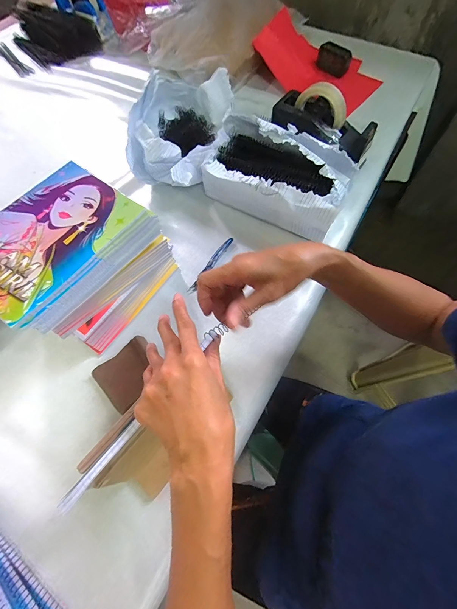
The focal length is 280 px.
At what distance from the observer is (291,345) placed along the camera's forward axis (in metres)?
0.443

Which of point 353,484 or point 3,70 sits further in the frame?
point 3,70

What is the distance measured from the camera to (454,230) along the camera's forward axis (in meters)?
1.298

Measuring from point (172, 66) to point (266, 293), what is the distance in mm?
806

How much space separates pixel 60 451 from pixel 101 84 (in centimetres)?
90.3

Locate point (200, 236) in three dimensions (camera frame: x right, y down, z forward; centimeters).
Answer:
(-5.5, -13.2, 54.7)

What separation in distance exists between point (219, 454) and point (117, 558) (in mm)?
250

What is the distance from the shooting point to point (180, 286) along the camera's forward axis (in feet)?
1.613

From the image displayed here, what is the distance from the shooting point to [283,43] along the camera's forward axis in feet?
2.419

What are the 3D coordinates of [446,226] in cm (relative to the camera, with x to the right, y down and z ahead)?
(100.4, -36.1, 128.3)

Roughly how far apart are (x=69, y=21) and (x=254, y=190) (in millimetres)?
949

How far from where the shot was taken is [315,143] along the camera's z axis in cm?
47.2

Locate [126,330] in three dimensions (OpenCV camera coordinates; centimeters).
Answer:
(-16.9, 4.2, 46.2)

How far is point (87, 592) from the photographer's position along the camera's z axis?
0.317 metres

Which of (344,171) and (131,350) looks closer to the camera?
(131,350)

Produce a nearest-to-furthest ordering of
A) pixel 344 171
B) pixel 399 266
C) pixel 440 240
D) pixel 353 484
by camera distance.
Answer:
pixel 353 484, pixel 344 171, pixel 440 240, pixel 399 266

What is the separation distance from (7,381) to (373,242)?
1.618 meters

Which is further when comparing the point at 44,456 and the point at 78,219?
the point at 44,456

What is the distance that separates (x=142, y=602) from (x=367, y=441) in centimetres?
30.8

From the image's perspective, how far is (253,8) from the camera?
0.709 meters

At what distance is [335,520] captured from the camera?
0.956 feet

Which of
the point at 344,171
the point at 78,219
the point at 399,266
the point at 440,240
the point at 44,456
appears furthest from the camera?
the point at 399,266

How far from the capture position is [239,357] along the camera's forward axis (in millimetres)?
426
